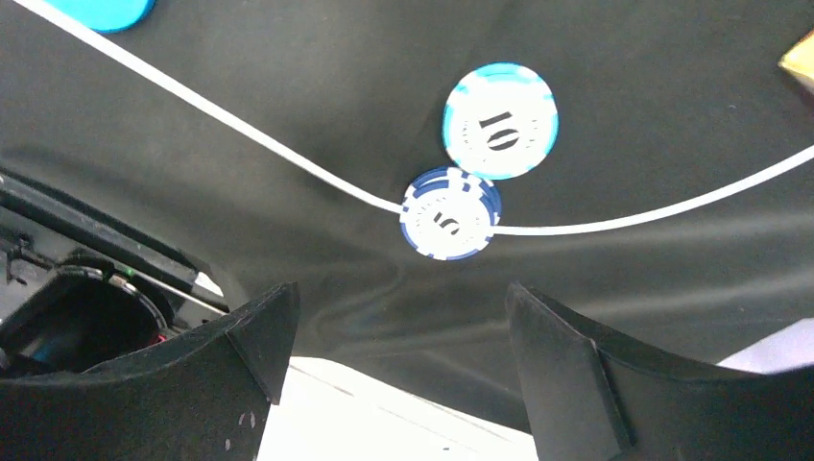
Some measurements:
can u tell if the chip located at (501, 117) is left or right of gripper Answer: Easy: right.
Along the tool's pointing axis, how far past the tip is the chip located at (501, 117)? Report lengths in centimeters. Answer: That'd be 4.4 centimeters.
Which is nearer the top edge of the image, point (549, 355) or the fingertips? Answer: The fingertips are nearer the top of the image than point (549, 355).
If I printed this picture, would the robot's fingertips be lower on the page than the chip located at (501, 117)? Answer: Yes.
